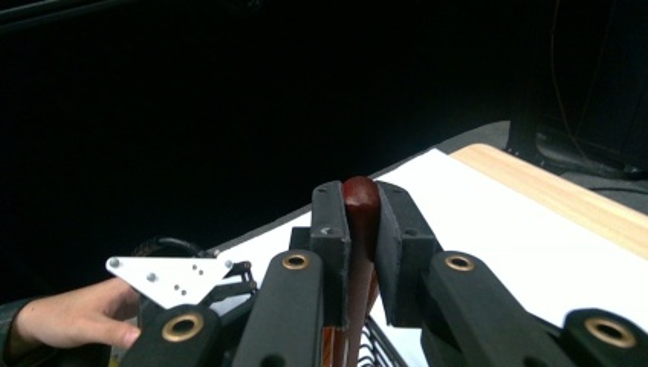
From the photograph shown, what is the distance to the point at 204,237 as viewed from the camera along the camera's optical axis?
1091mm

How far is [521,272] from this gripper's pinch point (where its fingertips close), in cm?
32.1

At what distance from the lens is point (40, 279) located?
93.0 centimetres

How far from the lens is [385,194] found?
3.74 inches

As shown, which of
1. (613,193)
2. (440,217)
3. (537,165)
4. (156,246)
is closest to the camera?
(156,246)

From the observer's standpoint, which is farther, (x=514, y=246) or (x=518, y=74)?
(x=518, y=74)

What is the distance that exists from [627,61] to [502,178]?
1038mm

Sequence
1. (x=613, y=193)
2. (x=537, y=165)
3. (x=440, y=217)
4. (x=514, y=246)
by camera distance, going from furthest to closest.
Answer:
(x=537, y=165) > (x=613, y=193) > (x=440, y=217) > (x=514, y=246)

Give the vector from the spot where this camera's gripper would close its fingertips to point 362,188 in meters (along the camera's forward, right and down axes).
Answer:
(-0.014, 0.003, -0.005)

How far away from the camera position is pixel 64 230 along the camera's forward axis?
0.90 m

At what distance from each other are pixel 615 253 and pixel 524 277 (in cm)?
9.8

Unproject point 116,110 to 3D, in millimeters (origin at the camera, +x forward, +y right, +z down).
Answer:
(824, -516, -181)

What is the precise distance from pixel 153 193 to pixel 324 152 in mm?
546

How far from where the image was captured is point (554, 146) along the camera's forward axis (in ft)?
4.67

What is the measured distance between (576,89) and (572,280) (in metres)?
1.25

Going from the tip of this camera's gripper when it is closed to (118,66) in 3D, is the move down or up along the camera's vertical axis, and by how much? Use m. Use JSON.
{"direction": "up", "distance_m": 0.284}

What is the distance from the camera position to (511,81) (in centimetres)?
136.1

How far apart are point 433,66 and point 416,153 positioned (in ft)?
1.10

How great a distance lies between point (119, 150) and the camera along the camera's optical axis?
2.843 ft

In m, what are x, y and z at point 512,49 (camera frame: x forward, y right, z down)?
(1.281, 0.735, -0.519)

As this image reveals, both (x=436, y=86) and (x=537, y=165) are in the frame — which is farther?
(x=537, y=165)

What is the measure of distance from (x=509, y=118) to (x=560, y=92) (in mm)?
204

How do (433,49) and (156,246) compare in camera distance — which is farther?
(433,49)

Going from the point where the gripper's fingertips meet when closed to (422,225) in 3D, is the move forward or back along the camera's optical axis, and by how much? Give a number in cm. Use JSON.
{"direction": "back", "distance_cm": 3.3}

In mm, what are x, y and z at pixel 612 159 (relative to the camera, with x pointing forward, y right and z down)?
(1292, 1131, -92)

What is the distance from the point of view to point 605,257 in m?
0.34

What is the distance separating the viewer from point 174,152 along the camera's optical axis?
3.048ft
